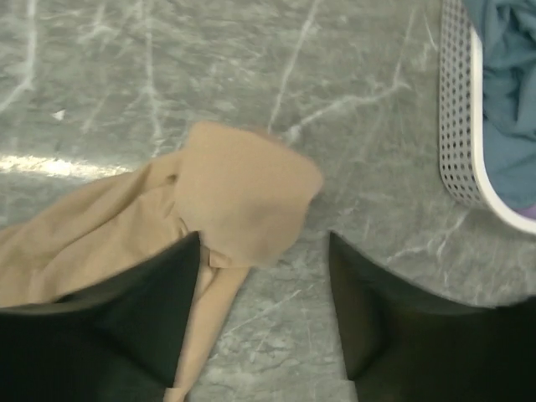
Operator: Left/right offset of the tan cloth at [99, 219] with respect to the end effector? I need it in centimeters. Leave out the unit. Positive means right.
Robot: -14.8
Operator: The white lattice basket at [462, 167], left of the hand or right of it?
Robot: right
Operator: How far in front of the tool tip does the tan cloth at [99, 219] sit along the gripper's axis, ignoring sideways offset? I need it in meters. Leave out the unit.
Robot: 0.086
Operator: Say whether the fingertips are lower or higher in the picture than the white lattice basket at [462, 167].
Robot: lower
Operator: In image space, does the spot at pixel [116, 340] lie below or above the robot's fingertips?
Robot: below
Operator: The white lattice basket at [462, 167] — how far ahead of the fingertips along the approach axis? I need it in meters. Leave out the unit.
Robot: 0.154
